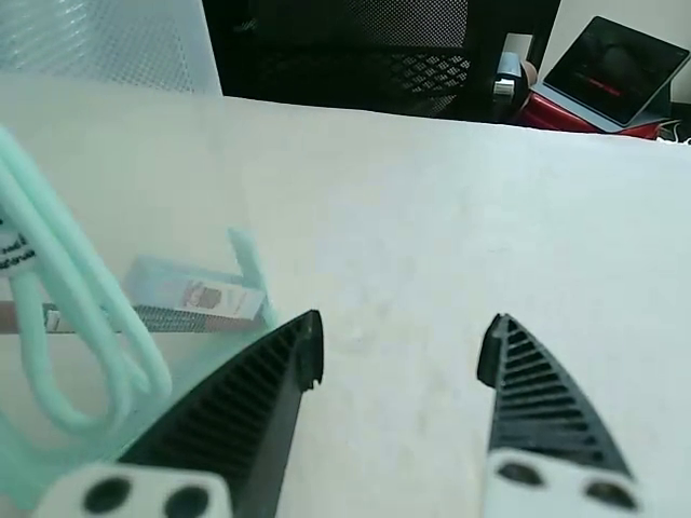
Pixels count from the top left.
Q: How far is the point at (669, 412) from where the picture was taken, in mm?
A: ~231 millimeters
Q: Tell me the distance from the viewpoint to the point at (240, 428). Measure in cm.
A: ~9.3 centimeters
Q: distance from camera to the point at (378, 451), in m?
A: ~0.213 meters
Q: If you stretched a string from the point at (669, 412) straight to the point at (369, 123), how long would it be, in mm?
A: ~295 millimeters
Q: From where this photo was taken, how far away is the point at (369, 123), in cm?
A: ~41.2 centimeters
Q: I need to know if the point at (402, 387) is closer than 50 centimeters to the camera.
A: yes
